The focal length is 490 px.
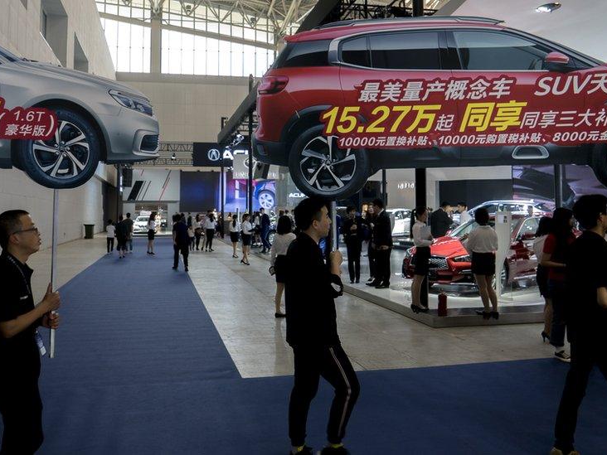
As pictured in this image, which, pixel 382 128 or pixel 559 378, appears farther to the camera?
pixel 382 128

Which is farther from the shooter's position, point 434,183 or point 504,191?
point 504,191

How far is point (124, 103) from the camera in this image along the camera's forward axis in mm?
5543

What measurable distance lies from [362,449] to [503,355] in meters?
2.80

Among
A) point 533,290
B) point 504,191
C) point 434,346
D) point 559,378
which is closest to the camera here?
point 559,378

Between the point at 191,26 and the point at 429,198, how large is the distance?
3279 centimetres

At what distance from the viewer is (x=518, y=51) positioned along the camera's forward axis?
20.9 ft

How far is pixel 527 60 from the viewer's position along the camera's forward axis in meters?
6.33

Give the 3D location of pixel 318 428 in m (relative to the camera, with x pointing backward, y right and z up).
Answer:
(-3.36, 0.10, -1.37)

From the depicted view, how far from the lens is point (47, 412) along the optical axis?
3.48 m

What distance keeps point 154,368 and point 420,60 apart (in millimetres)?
4760

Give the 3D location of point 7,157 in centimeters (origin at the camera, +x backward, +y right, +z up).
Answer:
(-476, -299, 71)

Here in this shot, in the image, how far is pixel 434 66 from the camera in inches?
246

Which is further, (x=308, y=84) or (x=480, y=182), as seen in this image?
(x=480, y=182)

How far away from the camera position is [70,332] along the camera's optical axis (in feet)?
19.0

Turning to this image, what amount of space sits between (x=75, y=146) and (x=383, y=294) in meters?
5.41

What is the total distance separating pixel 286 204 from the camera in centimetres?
1162

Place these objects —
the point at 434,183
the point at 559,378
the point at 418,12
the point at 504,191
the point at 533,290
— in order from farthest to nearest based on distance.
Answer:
the point at 504,191, the point at 434,183, the point at 533,290, the point at 418,12, the point at 559,378

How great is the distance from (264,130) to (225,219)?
92.7ft

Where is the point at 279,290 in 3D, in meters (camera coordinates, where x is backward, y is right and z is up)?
(-6.87, -0.35, -0.88)

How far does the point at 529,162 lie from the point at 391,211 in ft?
38.8

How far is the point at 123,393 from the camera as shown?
3.90 meters

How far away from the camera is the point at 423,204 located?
7223 mm
